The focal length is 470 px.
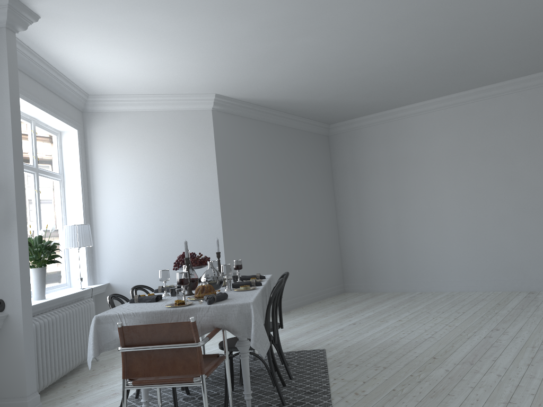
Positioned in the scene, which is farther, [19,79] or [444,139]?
[444,139]

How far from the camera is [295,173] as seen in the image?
27.6ft

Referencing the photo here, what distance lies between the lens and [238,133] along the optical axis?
7.27 m

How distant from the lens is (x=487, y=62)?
6.48 meters

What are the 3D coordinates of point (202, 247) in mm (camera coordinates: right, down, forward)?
(-966, 616, 6617)

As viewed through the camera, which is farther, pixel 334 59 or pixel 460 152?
pixel 460 152

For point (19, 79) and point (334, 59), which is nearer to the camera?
point (19, 79)

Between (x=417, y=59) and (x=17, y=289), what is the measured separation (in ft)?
17.1

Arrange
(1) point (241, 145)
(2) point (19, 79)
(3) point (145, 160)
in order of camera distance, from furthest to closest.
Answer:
(1) point (241, 145) > (3) point (145, 160) > (2) point (19, 79)

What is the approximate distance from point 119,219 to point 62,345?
2.12 m

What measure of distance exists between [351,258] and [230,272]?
582cm

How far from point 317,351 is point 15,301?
2.87m

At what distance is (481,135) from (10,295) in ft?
23.5

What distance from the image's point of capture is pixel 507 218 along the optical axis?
24.9ft

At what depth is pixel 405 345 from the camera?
4.84 m

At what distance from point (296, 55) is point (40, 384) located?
14.2 feet

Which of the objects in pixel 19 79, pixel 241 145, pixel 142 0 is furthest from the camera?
pixel 241 145

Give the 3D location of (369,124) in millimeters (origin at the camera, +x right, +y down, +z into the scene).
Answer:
(1880, -1505, 8988)

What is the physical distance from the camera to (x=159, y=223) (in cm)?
649

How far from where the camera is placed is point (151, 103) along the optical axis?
654 cm

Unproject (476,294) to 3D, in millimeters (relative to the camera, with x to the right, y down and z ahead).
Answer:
(3282, 1465, 7530)

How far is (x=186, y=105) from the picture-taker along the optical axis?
6.68m

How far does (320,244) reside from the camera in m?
8.81
